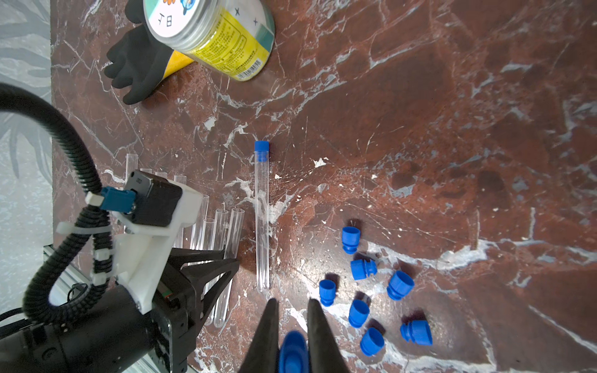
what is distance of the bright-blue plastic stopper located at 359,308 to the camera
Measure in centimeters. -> 18.6cm
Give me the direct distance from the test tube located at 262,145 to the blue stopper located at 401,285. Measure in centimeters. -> 17.4cm
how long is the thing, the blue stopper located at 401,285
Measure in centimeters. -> 2.3cm
